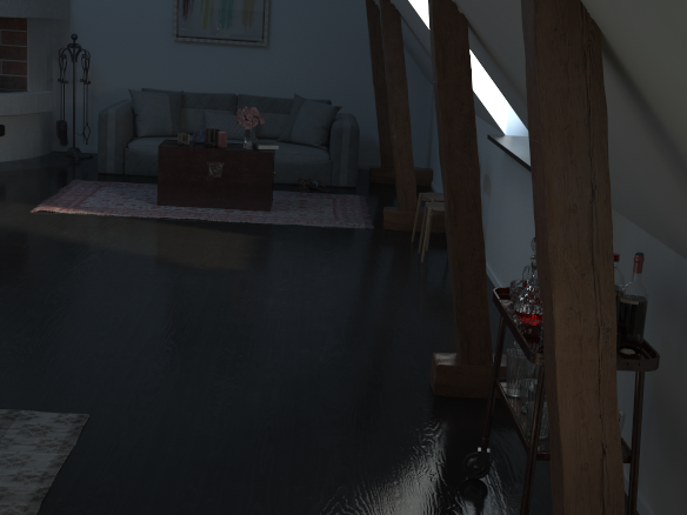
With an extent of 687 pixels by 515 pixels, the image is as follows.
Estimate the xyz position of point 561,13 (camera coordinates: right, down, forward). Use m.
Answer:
(0.47, -0.53, 2.24)

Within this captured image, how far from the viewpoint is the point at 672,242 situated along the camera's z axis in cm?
336

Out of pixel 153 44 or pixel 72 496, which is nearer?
pixel 72 496

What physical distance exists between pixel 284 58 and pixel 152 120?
1.68 m

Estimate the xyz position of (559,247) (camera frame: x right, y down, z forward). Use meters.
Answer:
(0.49, -0.02, 2.36)

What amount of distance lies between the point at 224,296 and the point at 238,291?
16 cm

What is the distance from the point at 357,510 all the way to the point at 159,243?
4008mm

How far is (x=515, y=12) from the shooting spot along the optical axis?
3.10 meters

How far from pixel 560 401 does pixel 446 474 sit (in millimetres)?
1506

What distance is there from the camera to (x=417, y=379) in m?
4.87

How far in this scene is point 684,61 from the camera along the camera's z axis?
6.03ft

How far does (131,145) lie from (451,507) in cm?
693

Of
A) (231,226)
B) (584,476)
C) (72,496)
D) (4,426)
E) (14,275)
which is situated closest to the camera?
(584,476)

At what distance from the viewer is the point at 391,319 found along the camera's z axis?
19.0ft

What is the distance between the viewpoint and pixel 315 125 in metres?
10.1

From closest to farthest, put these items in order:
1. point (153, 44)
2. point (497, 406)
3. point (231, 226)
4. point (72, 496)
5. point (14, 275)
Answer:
point (72, 496), point (497, 406), point (14, 275), point (231, 226), point (153, 44)

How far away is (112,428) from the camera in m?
4.14

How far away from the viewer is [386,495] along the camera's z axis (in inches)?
145

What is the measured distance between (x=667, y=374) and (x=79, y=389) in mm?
2464

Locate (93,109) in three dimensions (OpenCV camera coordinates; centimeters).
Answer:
(-260, -154, 1098)

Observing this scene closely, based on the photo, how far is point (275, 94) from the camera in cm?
1099

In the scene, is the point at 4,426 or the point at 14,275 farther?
the point at 14,275

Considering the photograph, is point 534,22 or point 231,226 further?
point 231,226
